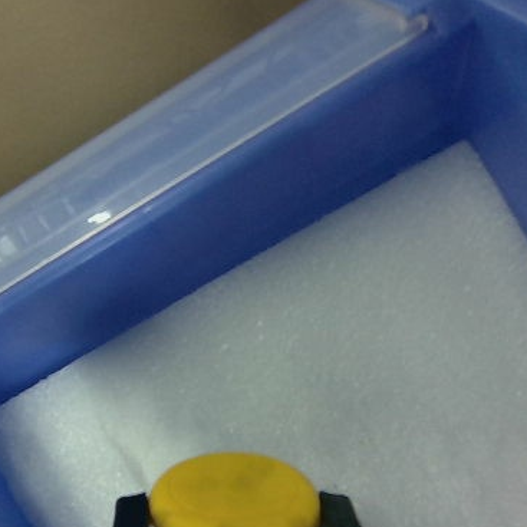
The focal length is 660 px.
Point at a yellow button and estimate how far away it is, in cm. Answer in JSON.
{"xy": [218, 504], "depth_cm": 14.0}
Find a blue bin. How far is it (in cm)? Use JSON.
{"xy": [431, 50], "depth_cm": 16.9}
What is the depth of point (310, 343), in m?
0.209
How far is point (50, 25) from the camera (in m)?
0.233
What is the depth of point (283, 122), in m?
0.171
